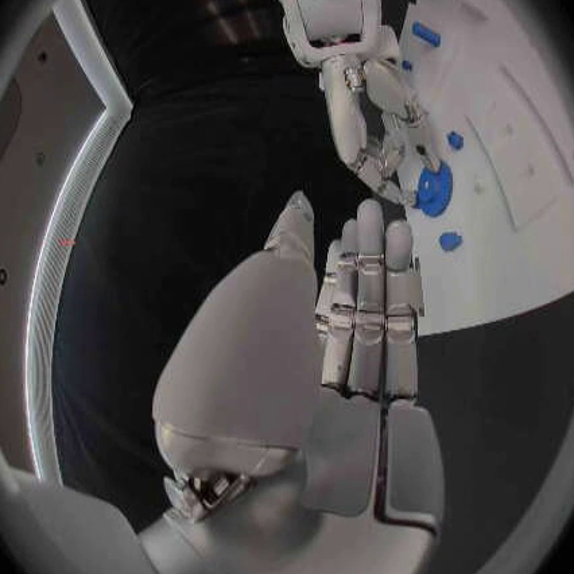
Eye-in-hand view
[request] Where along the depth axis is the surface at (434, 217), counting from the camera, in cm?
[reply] 18.8 cm.
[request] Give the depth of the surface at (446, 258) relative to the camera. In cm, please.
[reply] 17.2 cm.
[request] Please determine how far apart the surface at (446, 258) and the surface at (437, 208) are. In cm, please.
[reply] 5.0 cm.
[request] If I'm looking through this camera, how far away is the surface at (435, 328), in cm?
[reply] 19.0 cm.
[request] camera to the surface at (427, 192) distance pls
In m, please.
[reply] 0.180 m.
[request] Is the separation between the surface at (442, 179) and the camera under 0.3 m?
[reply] Yes.
